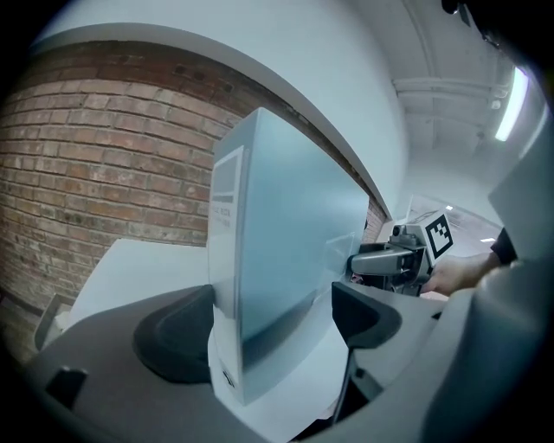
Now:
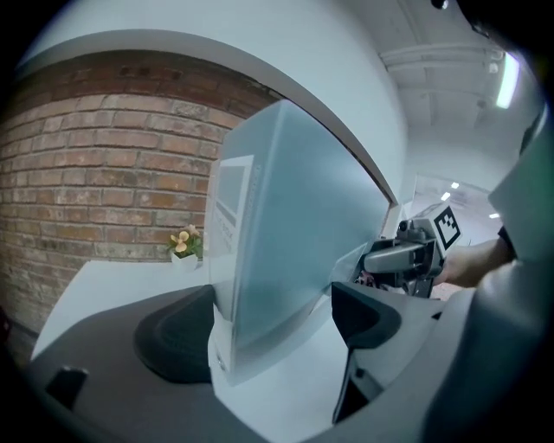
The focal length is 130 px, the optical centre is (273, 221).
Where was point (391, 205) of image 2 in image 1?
[386, 220]
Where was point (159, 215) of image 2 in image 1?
[201, 206]
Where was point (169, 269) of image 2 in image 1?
[199, 253]
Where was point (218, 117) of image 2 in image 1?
hidden
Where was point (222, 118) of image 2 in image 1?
hidden
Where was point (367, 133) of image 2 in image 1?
[370, 156]
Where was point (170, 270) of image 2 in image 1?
[199, 254]
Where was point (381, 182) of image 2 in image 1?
[377, 197]
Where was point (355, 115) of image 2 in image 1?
[362, 141]
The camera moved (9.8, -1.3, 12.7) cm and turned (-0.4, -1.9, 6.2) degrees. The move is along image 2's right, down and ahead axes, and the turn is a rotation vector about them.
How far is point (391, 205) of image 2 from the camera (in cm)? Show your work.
Match in image 1: (386, 220)
Lens distortion: too large to triangulate
Estimated depth ≈ 187.3 cm
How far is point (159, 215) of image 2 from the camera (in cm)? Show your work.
Match in image 1: (201, 206)
Lens distortion: too large to triangulate
Estimated depth ≈ 33.5 cm
